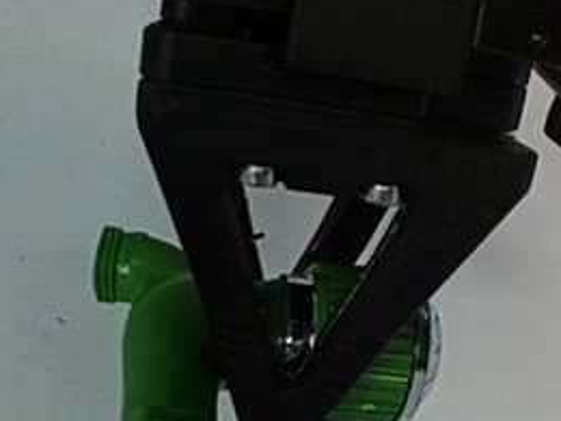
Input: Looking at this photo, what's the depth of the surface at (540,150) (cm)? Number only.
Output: 46.5
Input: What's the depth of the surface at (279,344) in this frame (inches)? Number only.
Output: 5.9
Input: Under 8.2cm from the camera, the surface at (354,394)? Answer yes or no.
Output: No.
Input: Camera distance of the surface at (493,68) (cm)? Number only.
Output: 11.8
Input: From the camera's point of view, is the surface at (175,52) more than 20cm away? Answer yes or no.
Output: No.
